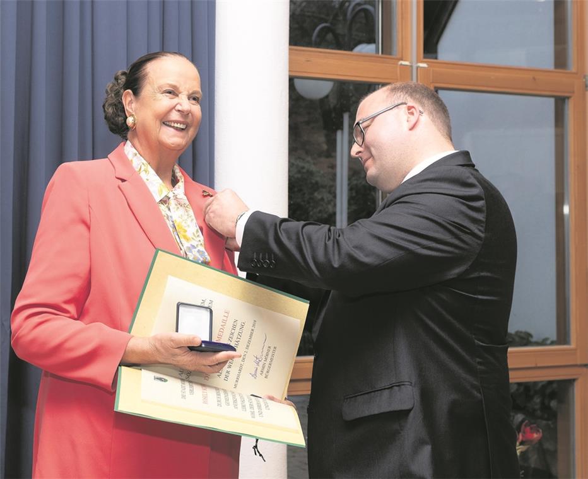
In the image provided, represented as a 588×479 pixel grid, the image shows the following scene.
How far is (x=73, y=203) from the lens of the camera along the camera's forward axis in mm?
1597

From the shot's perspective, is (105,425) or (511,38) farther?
(511,38)

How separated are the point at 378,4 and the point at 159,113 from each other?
2.18m

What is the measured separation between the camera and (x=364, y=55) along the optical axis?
138 inches

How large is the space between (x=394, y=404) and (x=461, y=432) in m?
0.21

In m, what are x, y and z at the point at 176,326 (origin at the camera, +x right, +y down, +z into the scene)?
(-0.26, 0.19, 1.53)

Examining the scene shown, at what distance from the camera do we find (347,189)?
3.53m

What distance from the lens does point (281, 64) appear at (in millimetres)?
2977

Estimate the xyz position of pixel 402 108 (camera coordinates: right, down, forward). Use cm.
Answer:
(31, -38, 195)

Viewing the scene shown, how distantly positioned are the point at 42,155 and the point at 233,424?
1.51m

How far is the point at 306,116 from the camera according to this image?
3.48 m

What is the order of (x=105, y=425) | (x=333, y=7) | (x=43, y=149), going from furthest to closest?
(x=333, y=7) → (x=43, y=149) → (x=105, y=425)

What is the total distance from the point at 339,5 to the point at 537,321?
6.71ft

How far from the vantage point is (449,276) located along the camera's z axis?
5.64ft

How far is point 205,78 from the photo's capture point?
2.79m

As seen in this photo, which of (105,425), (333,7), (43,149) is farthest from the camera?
(333,7)

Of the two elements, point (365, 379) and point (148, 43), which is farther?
point (148, 43)

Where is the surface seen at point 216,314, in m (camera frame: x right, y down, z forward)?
(-0.18, 0.18, 1.60)

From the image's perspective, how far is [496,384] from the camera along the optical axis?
1801mm

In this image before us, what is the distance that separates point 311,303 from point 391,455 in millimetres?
661

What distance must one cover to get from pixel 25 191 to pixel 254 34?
1.14 meters

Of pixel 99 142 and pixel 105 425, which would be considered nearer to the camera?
pixel 105 425

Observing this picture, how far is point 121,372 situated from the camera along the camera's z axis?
145cm
